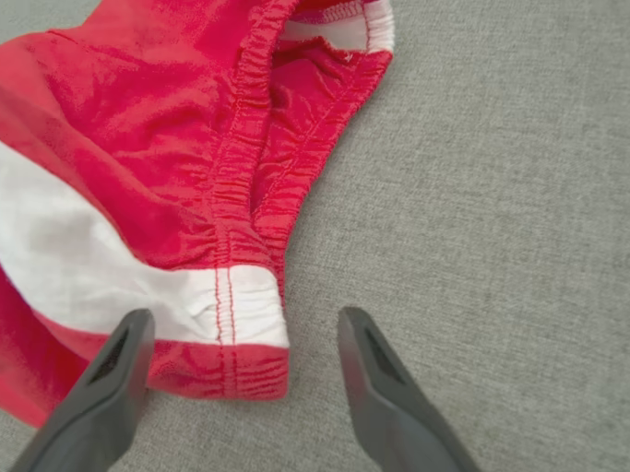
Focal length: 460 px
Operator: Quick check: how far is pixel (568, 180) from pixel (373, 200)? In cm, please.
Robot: 6.3 cm
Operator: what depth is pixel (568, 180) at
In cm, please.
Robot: 16.6 cm
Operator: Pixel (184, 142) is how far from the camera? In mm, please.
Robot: 192 mm
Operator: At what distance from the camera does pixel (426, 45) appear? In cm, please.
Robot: 22.0 cm
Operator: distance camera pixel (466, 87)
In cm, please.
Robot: 20.0 cm
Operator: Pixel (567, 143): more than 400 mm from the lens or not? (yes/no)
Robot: no
